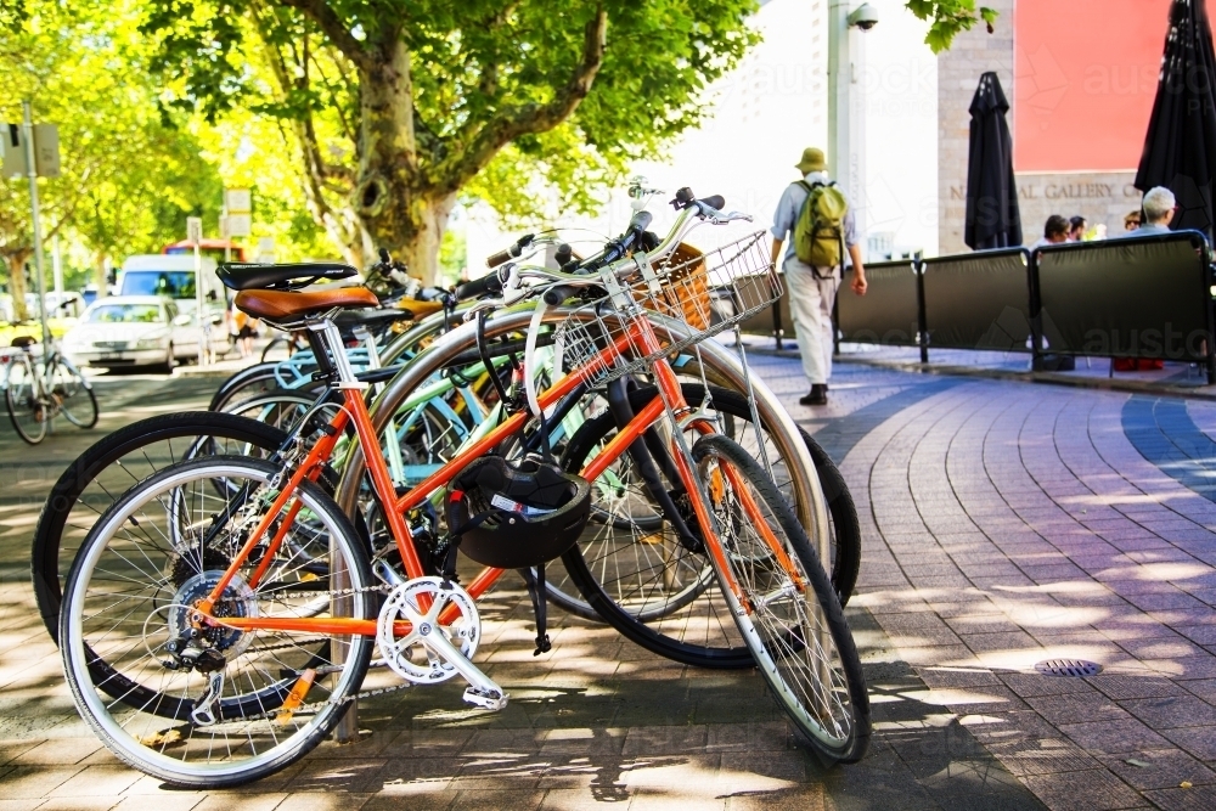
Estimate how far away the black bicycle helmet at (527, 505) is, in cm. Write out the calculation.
Edges: (446, 511), (590, 511)
Real size ≈ 36.0 cm
Size in pixels = 590 − 446 = 144 px
Focal length ≈ 1300 px
Depth = focal length × real size ÷ size in pixels = 1300 × 36.0 ÷ 144 = 325.0 cm
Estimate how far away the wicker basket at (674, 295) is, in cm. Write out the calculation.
Edges: (687, 244), (687, 324)
Real size ≈ 20.4 cm
Size in pixels = 324 − 244 = 80 px
Depth = focal length × real size ÷ size in pixels = 1300 × 20.4 ÷ 80 = 331.5 cm
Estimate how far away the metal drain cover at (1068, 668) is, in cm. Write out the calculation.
Edges: (1034, 667), (1102, 668)
Real size ≈ 19.4 cm
Size in pixels = √((1102 − 1034)² + (668 − 667)²) = 68 px
Depth = focal length × real size ÷ size in pixels = 1300 × 19.4 ÷ 68 = 370.9 cm
